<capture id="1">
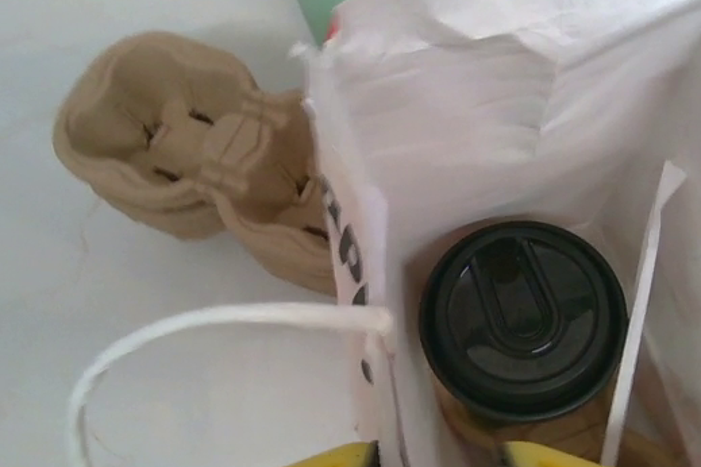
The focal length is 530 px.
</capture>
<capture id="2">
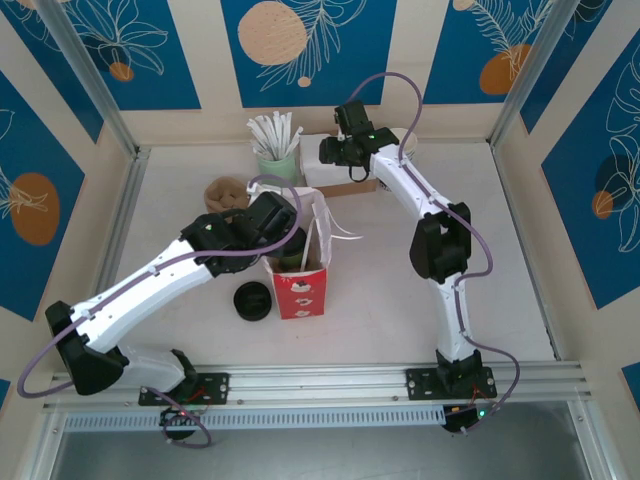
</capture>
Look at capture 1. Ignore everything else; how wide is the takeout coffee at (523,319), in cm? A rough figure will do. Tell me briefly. I'd say 9 centimeters.
